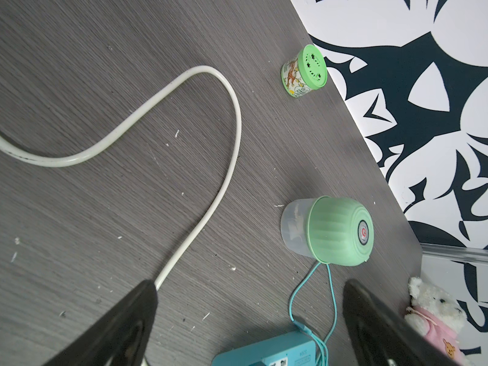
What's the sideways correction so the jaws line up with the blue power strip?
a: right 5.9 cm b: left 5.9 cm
a
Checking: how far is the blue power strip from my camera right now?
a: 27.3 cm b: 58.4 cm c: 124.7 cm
a
